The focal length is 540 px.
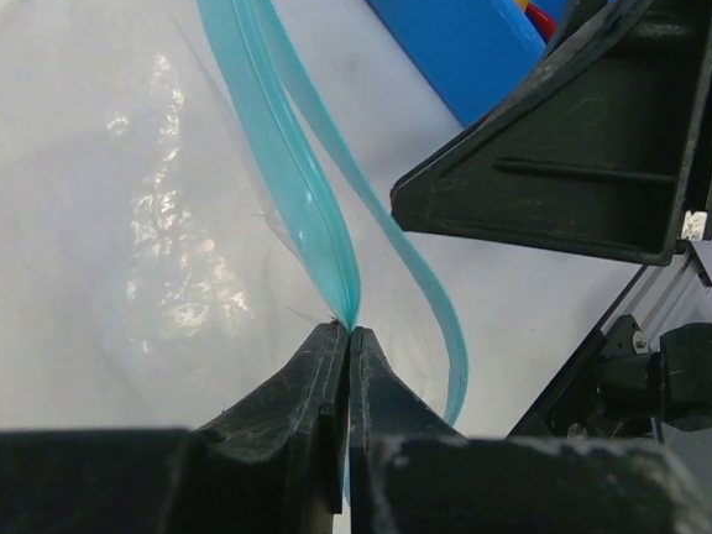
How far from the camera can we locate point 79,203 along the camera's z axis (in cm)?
32.7

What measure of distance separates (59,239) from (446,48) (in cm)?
35.2

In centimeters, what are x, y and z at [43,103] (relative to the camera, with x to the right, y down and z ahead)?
(-19.0, -10.0, 33.0)

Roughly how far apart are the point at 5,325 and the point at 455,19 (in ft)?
1.306

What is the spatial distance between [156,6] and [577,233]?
0.357 meters

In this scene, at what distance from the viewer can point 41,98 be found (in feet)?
1.084

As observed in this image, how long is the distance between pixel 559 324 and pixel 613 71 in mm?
420

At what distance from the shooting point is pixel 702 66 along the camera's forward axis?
0.453 ft

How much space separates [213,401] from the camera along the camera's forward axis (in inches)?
13.30

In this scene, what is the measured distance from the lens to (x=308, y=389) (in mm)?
97

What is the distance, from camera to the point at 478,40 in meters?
0.450

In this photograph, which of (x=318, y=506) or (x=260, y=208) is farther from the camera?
(x=260, y=208)

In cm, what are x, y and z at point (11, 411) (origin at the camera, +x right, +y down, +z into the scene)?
(-18.1, 7.6, 28.2)

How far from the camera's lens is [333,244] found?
0.565 ft

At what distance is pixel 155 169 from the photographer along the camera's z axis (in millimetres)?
356

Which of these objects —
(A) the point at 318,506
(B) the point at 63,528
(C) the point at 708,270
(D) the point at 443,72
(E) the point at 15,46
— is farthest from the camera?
(C) the point at 708,270

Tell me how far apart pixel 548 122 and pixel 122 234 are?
0.887ft

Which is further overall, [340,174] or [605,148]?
[340,174]

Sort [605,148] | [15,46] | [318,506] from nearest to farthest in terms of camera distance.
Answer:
[318,506] < [605,148] < [15,46]

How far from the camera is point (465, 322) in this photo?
18.40 inches

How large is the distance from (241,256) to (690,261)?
2.081ft

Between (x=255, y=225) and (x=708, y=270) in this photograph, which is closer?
(x=255, y=225)

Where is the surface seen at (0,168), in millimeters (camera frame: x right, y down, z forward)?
(-203, -56, 309)
